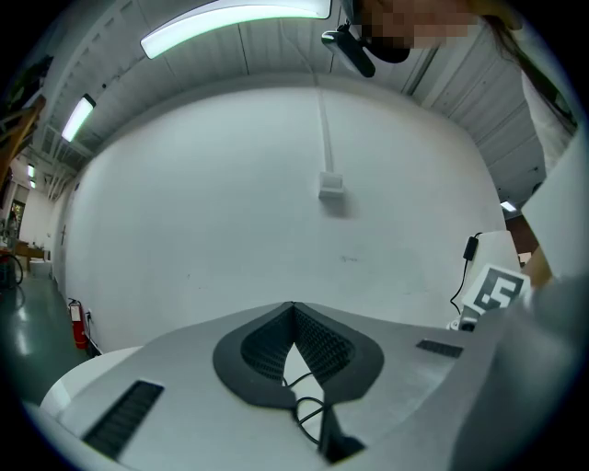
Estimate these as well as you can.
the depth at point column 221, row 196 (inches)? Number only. 19.5
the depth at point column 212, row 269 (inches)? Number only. 17.4
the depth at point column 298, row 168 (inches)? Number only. 20.2
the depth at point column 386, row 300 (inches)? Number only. 16.3
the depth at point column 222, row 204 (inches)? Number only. 19.2
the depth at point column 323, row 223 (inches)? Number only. 18.5
